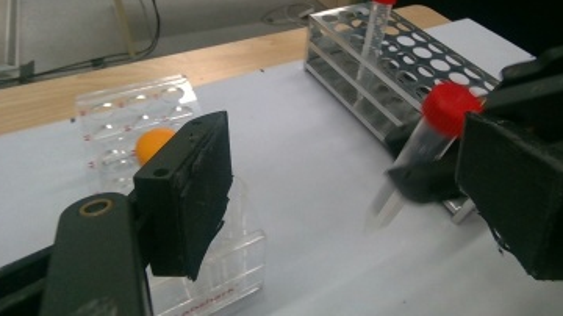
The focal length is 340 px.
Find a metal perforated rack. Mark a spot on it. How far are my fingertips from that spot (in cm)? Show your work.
Where the fingertips would meet: pixel (339, 134), depth ≈ 11.2 cm
Metal perforated rack: pixel (418, 63), depth ≈ 32.2 cm
Forward = object depth - fingertip depth = 32.2 - 11.2 = 21.0 cm
Right of the fingertips ≈ 9.3 cm
Down from the fingertips ≈ -6.4 cm
Total distance = sqrt(forward^2 + right^2 + down^2) = sqrt(21.0^2 + 9.3^2 + (-6.4)^2) = 23.8 cm
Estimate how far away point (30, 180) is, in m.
0.27
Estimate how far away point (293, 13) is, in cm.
204.0
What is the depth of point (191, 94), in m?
0.26
